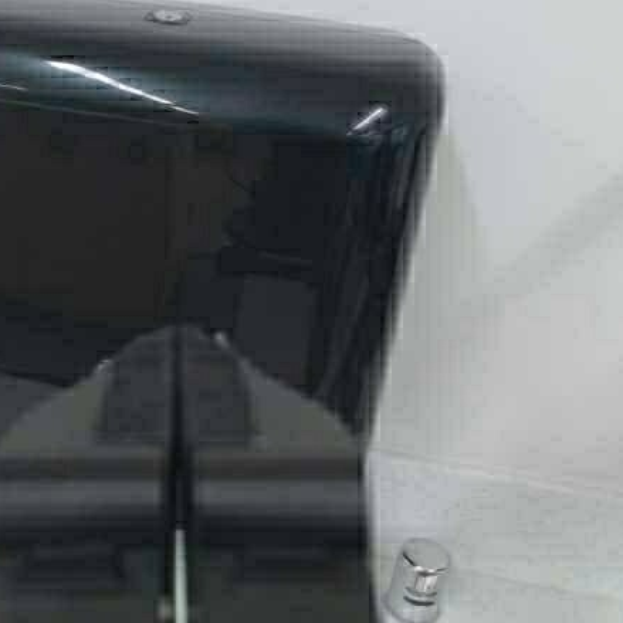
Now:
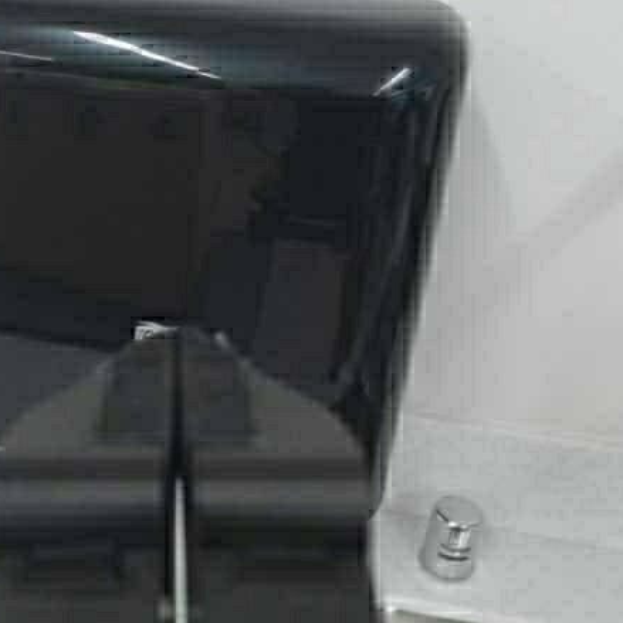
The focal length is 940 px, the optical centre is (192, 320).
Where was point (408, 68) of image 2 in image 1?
[385, 103]
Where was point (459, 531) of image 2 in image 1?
[425, 575]
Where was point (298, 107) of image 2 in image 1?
[273, 140]
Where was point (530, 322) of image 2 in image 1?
[500, 363]
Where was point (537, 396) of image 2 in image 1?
[506, 438]
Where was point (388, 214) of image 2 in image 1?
[362, 252]
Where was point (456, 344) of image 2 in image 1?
[425, 383]
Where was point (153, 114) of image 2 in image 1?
[124, 143]
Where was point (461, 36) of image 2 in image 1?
[437, 70]
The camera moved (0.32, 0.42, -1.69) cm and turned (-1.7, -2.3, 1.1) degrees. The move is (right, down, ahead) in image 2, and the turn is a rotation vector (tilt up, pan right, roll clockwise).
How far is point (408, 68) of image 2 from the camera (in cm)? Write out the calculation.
Same point in image 1: (385, 103)
Lens distortion: small
Without the rotation = (385, 103) rotated by (1.7, 2.3, -1.1) degrees = (422, 67)
Shift in x = 422 − 408 = 14 px
Pixels from centre = 422 − 192 = 230 px
Depth = (focal length × move right − pixels from centre × move ahead) / shift = (940 × 0.32 − 230 × (-1.69)) / 14 = (300.8 − (-388.7)) / 14 = 689.5 / 14 = 49.2 cm
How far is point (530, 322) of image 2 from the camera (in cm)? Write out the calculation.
Same point in image 1: (500, 363)
Lens distortion: small
Without the rotation = (500, 363) rotated by (1.7, 2.3, -1.1) degrees = (543, 329)
Shift in x = 543 − 530 = 13 px
Pixels from centre = 543 − 192 = 351 px
Depth = (focal length × move right − pixels from centre × move ahead) / shift = (940 × 0.32 − 351 × (-1.69)) / 13 = (300.8 − (-593.19)) / 13 = 893.99 / 13 = 68.8 cm
